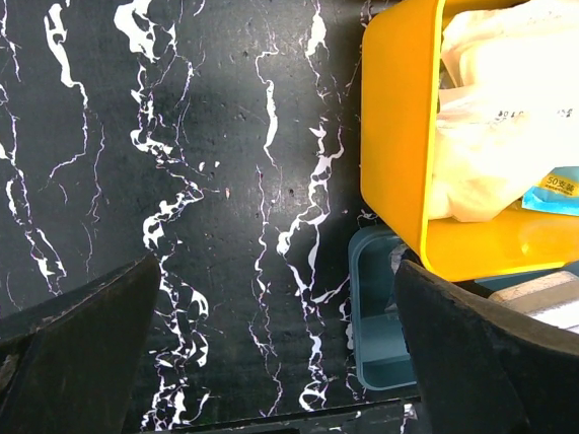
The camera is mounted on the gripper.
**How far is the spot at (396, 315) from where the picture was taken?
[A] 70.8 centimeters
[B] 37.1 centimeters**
[B]

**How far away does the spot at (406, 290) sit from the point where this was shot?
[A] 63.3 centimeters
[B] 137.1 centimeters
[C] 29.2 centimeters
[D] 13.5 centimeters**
[D]

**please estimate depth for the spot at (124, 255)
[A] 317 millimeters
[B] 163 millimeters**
[A]

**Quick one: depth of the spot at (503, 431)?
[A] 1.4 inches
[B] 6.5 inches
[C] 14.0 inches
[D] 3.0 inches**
[D]

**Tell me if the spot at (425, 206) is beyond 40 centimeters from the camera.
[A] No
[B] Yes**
[A]

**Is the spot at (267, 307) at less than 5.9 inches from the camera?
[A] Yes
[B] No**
[B]

